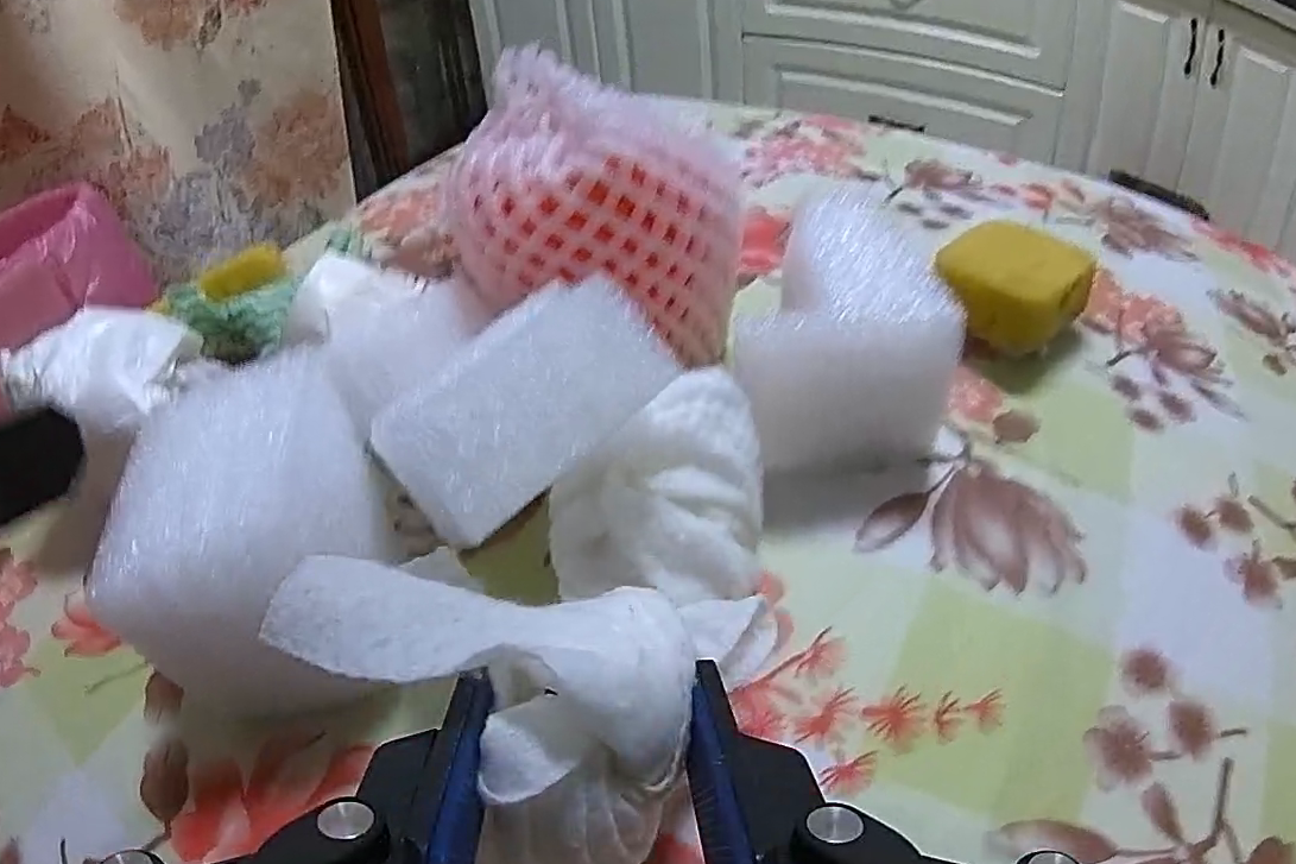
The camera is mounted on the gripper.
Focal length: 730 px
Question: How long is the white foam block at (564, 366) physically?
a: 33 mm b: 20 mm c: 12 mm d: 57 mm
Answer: d: 57 mm

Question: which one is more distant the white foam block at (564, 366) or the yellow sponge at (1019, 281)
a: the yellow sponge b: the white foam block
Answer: a: the yellow sponge

